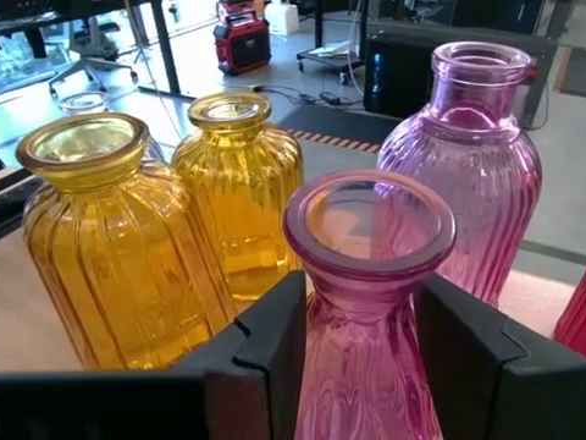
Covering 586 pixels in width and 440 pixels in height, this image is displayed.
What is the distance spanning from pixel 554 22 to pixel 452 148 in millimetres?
2729

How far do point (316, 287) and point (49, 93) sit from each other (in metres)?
3.865

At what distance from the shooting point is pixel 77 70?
335.5 cm

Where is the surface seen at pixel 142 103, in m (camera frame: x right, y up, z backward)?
(-1.127, 0.878, -3.069)

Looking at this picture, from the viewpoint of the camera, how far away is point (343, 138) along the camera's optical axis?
2488mm

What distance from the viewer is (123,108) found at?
3.018m

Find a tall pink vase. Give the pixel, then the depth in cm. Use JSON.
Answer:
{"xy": [481, 159], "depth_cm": 12.4}

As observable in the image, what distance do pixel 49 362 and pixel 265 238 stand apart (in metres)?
0.115

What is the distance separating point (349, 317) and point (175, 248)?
0.069 meters

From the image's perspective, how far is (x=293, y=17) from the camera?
417.1 cm

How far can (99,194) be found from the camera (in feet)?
0.412

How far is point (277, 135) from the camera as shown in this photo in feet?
0.608

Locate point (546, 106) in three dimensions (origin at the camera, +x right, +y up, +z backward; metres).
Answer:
(1.863, 0.832, -2.752)

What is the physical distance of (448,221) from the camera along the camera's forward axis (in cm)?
9.3

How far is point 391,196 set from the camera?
0.348ft

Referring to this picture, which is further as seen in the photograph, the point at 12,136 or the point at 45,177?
the point at 12,136

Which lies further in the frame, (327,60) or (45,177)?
(327,60)

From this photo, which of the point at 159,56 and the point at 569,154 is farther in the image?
the point at 159,56

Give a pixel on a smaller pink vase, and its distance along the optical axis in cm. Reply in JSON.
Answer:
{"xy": [368, 232], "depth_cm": 11.0}
